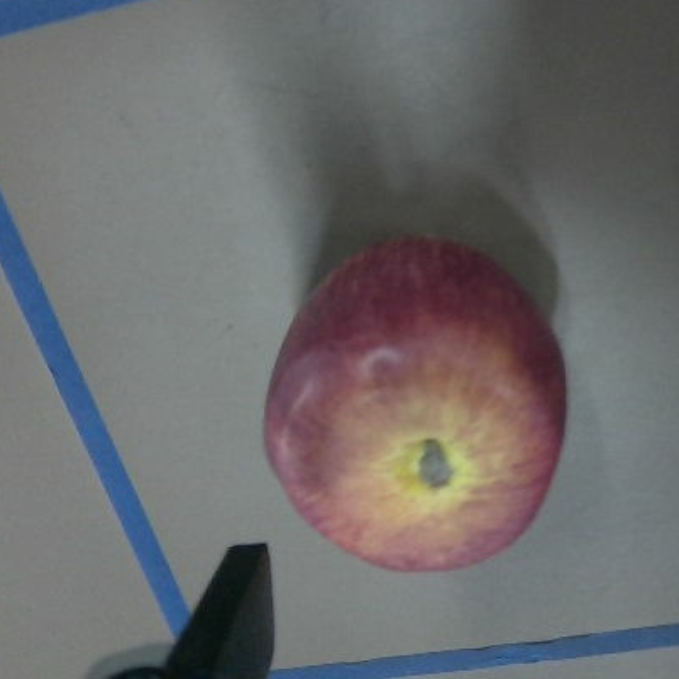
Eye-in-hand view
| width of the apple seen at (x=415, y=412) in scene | 6.8 centimetres |
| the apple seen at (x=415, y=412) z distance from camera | 16.9 centimetres |
